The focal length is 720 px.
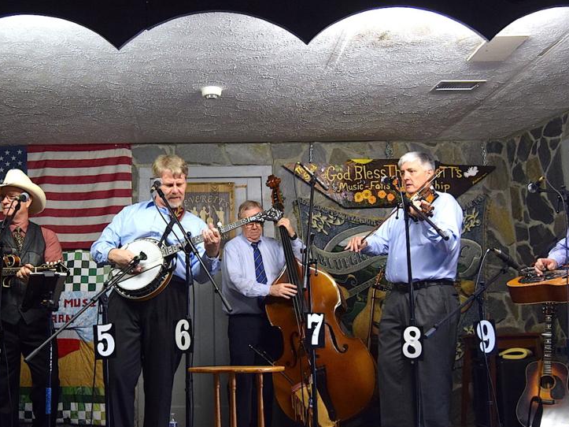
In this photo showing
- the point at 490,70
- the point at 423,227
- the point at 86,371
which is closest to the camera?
the point at 423,227

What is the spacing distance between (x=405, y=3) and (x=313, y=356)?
1.78 m

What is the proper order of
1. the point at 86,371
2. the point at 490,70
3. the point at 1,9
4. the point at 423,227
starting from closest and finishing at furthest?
the point at 1,9 → the point at 423,227 → the point at 490,70 → the point at 86,371

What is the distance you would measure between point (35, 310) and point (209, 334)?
2.70 metres

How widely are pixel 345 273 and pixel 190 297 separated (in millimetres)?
1495

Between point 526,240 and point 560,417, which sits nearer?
point 560,417

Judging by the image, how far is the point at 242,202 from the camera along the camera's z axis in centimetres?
702

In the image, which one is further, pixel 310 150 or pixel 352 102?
pixel 310 150

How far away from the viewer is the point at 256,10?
11.3 ft

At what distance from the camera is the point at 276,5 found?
345 cm

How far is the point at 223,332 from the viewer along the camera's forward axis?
22.3 ft

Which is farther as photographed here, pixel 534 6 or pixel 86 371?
pixel 86 371

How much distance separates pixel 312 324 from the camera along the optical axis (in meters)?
3.65

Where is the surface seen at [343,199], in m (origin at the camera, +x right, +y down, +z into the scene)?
(0.57, -0.14, 7.14)

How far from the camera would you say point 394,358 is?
180 inches

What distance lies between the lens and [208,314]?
680cm

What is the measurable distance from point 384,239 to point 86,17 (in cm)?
244

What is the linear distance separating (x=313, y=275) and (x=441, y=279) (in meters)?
1.00

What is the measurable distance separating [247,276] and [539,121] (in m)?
3.19

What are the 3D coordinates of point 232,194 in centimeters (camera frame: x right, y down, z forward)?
(-51, -19, 704)

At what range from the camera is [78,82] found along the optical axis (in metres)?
5.19

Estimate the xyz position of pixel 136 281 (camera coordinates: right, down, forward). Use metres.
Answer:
(-0.82, 0.38, 3.94)

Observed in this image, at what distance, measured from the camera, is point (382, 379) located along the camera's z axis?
4581mm
